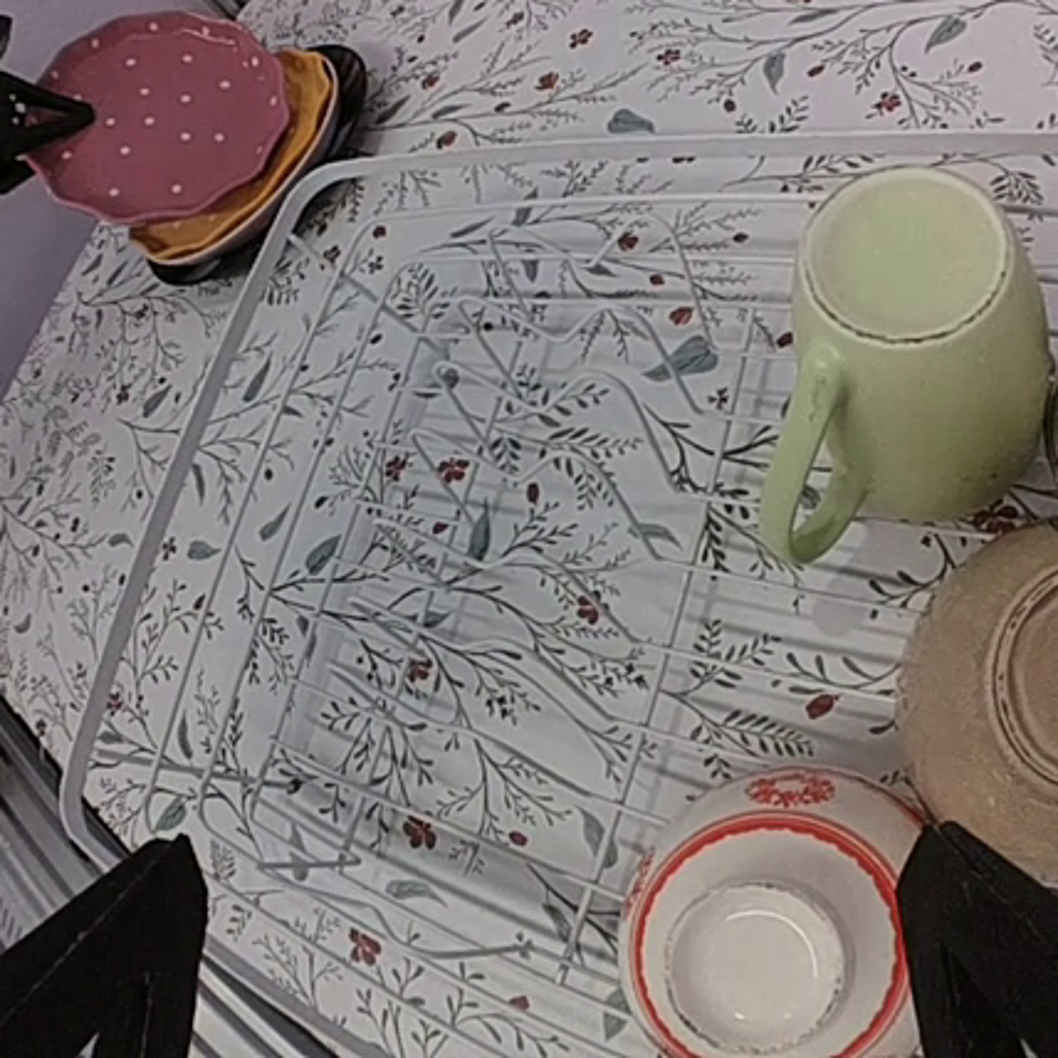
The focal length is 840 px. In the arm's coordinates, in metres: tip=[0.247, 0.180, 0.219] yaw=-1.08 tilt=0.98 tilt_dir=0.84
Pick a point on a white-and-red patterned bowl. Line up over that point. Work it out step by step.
White-and-red patterned bowl: at (760, 935)
Going straight down, the gripper lands at: (786, 849)
Gap right in the image ≈ -0.005 m
Gap up in the image ≈ -0.022 m
Image right, in the arm's axes = (cos(yaw), sin(yaw)) = (cos(-1.08), sin(-1.08)) = (0.471, -0.882)
Image up, in the arm's axes = (-sin(yaw), cos(yaw)) = (0.882, 0.471)
Move = gap right × image right + gap up × image up = -0.005 × (0.471, -0.882) + (-0.022) × (0.882, 0.471) = (-0.022, -0.006) m
New position = tip + move = (0.247, 0.180) + (-0.022, -0.006) = (0.225, 0.174) m
Distance to move = √((-0.022)² + (-0.006)²) = 0.023 m
Lined up before the move (within 0.02 m)? 0.023 ≥ 0.02, so no
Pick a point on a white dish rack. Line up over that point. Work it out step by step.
White dish rack: at (495, 624)
Going straight down, the gripper lands at: (786, 849)
Gap right in the image ≈ -0.132 m
Gap up in the image ≈ 0.101 m
Image right, in the arm's axes = (cos(yaw), sin(yaw)) = (cos(-1.08), sin(-1.08)) = (0.471, -0.882)
Image up, in the arm's axes = (-sin(yaw), cos(yaw)) = (0.882, 0.471)
Move = gap right × image right + gap up × image up = -0.132 × (0.471, -0.882) + 0.101 × (0.882, 0.471) = (0.027, 0.164) m
New position = tip + move = (0.247, 0.180) + (0.027, 0.164) = (0.274, 0.344) m
Distance to move = √(0.027² + 0.164²) = 0.166 m
Lined up before the move (within 0.02 m)? 0.166 ≥ 0.02, so no
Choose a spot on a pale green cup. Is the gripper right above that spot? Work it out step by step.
Pale green cup: at (918, 292)
Going straight down, the gripper lands at: (786, 849)
Gap right in the image ≈ 0.062 m
Gap up in the image ≈ 0.123 m
Image right, in the arm's axes = (cos(yaw), sin(yaw)) = (cos(-1.08), sin(-1.08)) = (0.471, -0.882)
Image up, in the arm's axes = (-sin(yaw), cos(yaw)) = (0.882, 0.471)
Move = gap right × image right + gap up × image up = 0.062 × (0.471, -0.882) + 0.123 × (0.882, 0.471) = (0.138, 0.003) m
New position = tip + move = (0.247, 0.180) + (0.138, 0.003) = (0.385, 0.183) m
Distance to move = √(0.138² + 0.003²) = 0.138 m
Lined up (within 0.02 m)? 0.138 ≥ 0.02, so no
